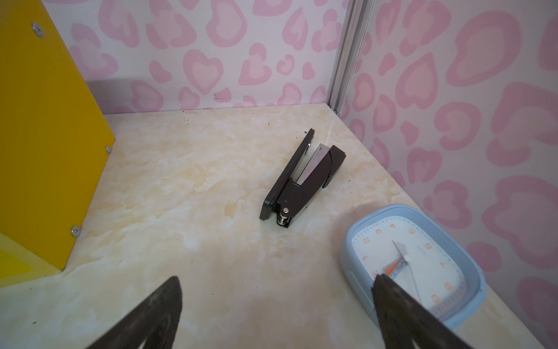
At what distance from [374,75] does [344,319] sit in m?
0.390

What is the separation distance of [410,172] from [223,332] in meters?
0.340

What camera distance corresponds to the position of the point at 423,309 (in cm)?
7.2

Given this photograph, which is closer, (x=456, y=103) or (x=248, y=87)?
(x=456, y=103)

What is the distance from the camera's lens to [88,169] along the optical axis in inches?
8.89

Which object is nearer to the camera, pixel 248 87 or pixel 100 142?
pixel 100 142

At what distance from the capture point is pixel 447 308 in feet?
0.464

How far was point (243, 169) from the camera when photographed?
0.282 meters

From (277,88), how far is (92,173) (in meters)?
0.358

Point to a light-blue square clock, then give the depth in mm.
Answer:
(413,262), 163 mm

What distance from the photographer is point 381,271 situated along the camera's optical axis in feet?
0.522

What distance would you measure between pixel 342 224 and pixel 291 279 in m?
0.087

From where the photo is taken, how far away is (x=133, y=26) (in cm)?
31.6

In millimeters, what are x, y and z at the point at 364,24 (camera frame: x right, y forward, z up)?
(167, 377, 272)

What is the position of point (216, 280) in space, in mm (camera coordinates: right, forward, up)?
(-56, 178, -89)

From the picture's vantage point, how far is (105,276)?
17.2 cm

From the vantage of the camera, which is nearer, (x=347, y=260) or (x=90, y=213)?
(x=347, y=260)

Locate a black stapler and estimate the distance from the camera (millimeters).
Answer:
[304,178], 240 millimeters

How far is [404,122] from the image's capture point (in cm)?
32.9
